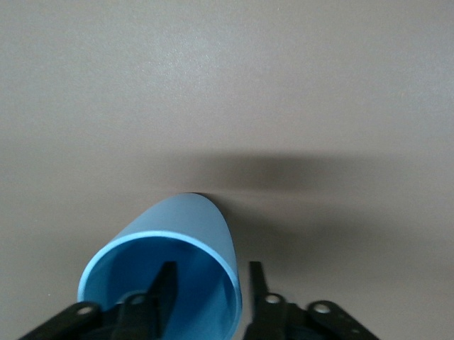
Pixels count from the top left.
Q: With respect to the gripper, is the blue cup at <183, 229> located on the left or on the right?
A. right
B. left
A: B
